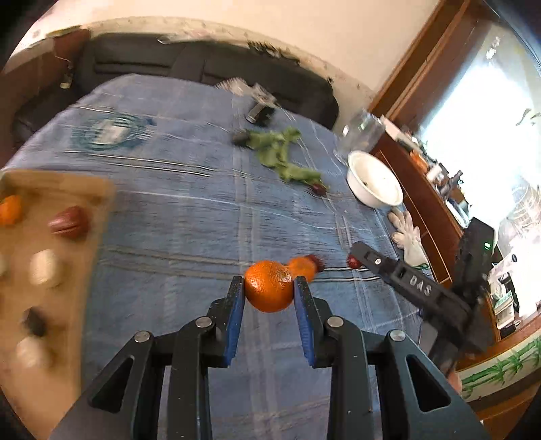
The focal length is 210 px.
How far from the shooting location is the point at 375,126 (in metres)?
0.42

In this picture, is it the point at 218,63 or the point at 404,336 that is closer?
the point at 404,336

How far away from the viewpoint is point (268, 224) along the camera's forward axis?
252mm

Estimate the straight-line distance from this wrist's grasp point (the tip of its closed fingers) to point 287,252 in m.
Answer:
0.12

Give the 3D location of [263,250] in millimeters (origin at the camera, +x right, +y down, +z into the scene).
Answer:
(-6, 26, 232)

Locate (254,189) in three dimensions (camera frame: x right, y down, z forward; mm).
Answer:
(-20, -52, 279)

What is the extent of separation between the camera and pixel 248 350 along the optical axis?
16.0cm

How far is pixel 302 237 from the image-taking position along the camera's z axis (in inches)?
10.41

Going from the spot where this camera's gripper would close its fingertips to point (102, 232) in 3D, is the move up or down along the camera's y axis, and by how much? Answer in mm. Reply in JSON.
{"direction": "up", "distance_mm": 31}

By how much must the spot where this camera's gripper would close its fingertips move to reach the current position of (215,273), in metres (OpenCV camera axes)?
(-0.052, 0.009, 0.064)

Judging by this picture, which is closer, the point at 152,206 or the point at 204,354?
the point at 204,354

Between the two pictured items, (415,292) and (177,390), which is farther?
(415,292)

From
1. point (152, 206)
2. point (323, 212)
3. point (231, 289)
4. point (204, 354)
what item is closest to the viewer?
point (204, 354)

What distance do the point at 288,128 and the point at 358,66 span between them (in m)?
1.29

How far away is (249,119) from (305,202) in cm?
23.9

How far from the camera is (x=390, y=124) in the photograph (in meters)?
0.85

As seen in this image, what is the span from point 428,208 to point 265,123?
0.67m

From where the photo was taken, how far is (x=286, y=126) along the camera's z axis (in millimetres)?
473

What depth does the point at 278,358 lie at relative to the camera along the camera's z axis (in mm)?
165

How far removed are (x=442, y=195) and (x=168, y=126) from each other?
0.94 meters

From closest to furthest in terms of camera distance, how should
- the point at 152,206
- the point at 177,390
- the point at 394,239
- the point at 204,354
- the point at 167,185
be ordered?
the point at 177,390
the point at 204,354
the point at 152,206
the point at 167,185
the point at 394,239

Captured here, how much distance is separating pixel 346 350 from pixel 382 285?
0.26 metres

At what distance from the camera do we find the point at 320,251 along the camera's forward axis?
0.875ft

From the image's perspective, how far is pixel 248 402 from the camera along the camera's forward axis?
12.9 cm

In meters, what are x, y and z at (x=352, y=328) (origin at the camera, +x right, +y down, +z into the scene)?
(0.033, 0.041, 0.072)

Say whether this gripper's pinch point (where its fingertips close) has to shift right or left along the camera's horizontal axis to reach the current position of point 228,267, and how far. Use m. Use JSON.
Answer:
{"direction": "left", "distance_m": 0.041}

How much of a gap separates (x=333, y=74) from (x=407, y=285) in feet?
5.05
